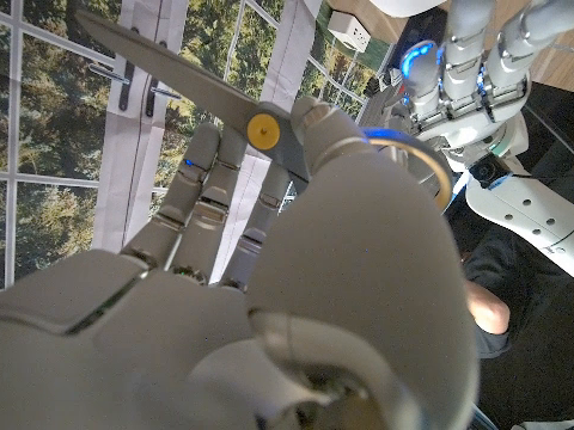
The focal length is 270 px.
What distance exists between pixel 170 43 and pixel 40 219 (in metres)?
0.367

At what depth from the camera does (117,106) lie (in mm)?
456

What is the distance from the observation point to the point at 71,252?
0.482m

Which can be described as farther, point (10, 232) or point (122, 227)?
point (122, 227)

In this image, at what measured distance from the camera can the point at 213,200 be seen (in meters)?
0.115

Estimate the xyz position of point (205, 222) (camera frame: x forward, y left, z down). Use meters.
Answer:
(0.110, 0.035, 0.003)

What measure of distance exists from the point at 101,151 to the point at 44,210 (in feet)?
0.436

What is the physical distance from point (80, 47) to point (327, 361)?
54.0 cm

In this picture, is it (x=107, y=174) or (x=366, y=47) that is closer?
(x=107, y=174)

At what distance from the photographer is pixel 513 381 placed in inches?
59.21

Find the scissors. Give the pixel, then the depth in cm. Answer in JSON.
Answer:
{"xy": [255, 114], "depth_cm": 12.0}

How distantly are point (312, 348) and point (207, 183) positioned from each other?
88 mm

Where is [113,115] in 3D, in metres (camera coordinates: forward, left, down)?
(0.455, 0.308, -0.162)

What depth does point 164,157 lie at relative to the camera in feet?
1.789

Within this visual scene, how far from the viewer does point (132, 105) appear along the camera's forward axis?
0.472 meters

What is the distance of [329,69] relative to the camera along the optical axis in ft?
2.908

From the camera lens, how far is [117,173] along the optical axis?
49.1 centimetres

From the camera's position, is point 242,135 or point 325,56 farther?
point 325,56
